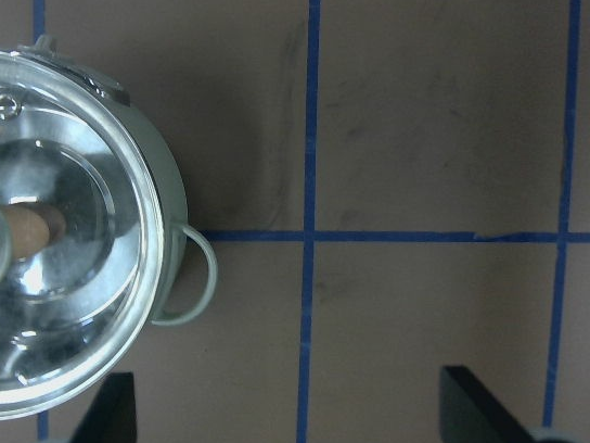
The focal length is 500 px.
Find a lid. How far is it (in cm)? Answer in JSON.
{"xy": [15, 154], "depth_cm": 39.2}
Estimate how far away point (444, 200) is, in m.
0.457
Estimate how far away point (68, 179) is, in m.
0.395
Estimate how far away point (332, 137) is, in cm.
44.9
